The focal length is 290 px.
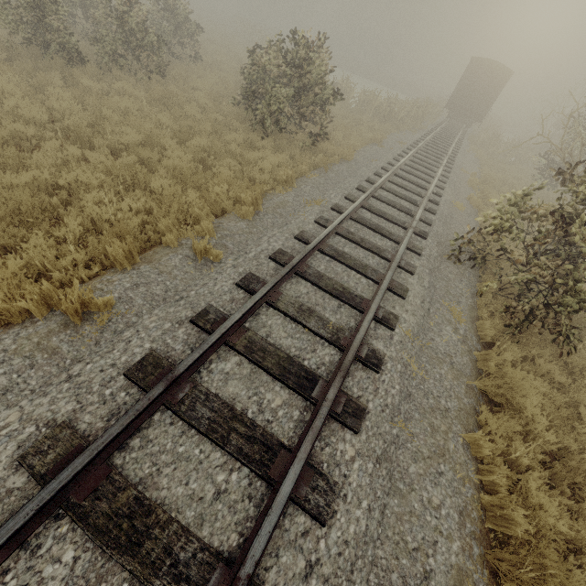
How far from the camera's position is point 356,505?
2.91 m

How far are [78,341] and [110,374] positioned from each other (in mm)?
711

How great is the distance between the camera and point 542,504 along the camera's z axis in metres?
3.88

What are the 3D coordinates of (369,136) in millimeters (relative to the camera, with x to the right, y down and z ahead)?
(3871, -7905, 14836)

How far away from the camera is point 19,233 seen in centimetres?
459

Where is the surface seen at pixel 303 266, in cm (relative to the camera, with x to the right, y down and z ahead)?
(19, -47, 531)

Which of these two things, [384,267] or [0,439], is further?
[384,267]

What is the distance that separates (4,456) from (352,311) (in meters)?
4.33

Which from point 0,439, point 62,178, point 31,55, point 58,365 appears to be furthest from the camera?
point 31,55

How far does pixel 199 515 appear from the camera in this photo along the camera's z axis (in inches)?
98.7

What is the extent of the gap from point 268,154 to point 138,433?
8838mm

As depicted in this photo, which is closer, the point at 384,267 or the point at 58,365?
the point at 58,365

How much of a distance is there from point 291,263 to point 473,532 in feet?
13.7

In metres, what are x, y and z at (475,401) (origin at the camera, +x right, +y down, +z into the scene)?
(2.94, 1.75, 4.72)

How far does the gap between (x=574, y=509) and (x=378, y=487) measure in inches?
136

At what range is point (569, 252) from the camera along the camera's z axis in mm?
6148

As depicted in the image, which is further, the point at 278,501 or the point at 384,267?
the point at 384,267

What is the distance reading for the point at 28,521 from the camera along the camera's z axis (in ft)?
6.79

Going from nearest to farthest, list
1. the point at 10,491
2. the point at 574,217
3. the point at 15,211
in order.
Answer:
1. the point at 10,491
2. the point at 15,211
3. the point at 574,217

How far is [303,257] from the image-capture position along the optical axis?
5285mm

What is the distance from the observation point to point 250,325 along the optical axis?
411 centimetres

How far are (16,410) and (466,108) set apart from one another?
32885 millimetres
